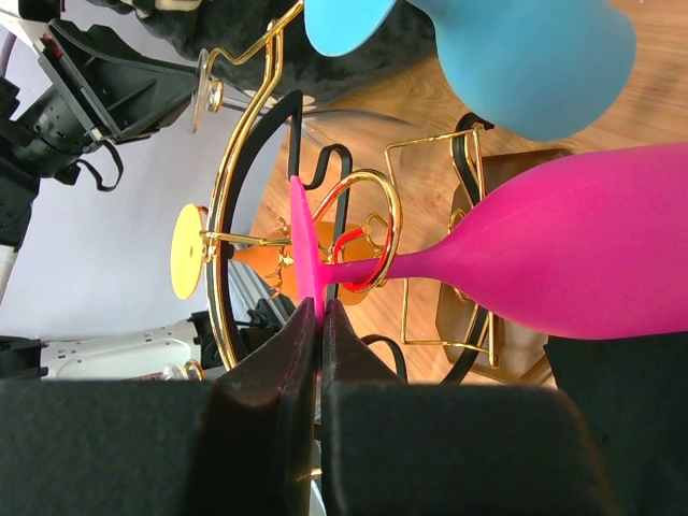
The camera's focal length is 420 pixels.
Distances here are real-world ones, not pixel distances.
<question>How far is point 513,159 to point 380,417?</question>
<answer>around 41.1 cm</answer>
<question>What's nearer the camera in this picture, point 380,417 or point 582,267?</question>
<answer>point 380,417</answer>
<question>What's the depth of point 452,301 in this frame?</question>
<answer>around 44.5 cm</answer>
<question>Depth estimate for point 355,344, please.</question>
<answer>around 10.0 cm</answer>
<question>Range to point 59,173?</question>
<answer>around 41.1 cm</answer>
